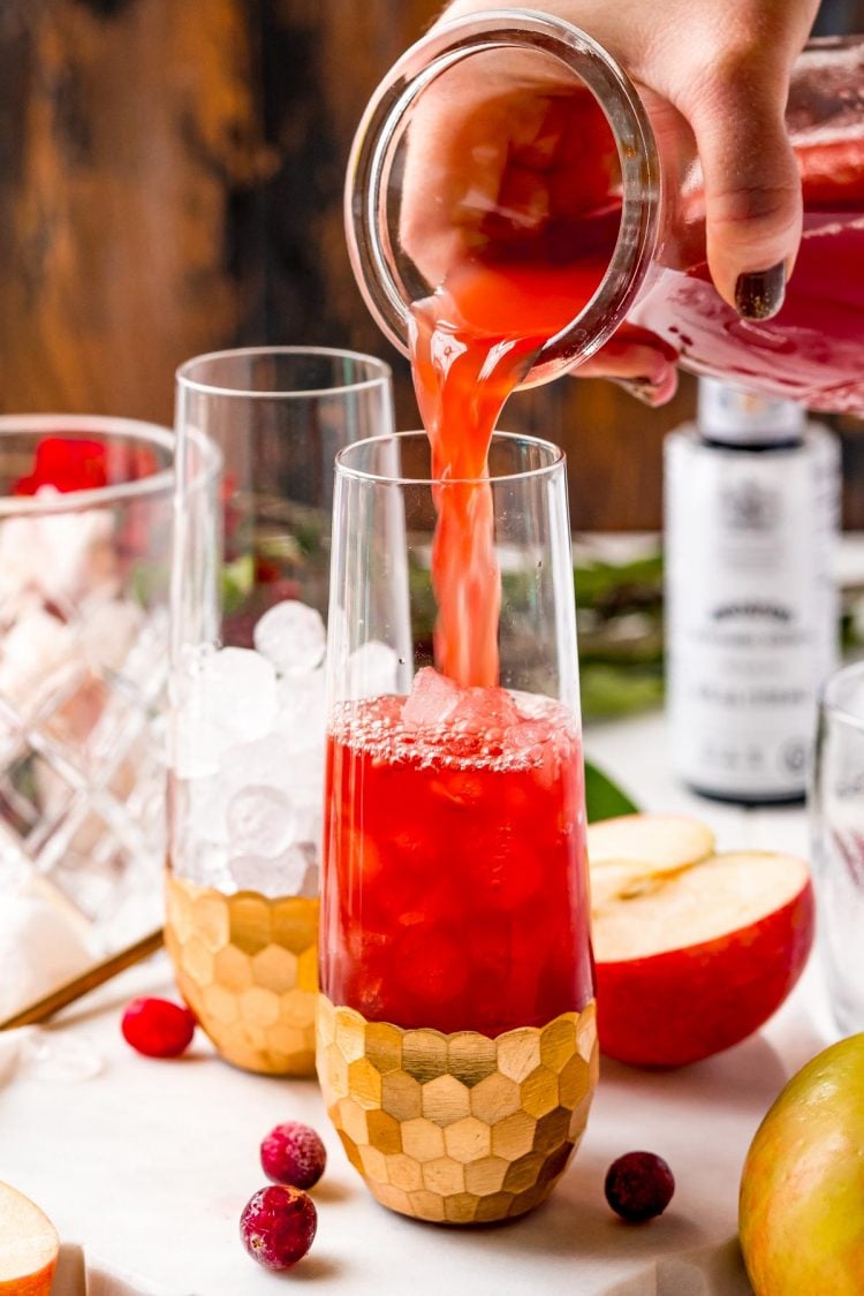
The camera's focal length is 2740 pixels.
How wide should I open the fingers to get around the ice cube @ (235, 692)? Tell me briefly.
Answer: I'd estimate 19 millimetres.
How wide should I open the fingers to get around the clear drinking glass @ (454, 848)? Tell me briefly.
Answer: I'd estimate 47 millimetres.
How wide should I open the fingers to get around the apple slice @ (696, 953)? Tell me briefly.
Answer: I'd estimate 54 millimetres.
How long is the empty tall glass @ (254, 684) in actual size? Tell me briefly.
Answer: Estimated 145 millimetres.
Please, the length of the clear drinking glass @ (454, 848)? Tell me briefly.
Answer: 143 millimetres end to end.
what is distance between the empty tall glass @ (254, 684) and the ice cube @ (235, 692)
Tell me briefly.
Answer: 4 millimetres
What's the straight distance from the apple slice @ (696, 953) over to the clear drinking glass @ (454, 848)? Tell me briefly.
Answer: Just about 89 millimetres.
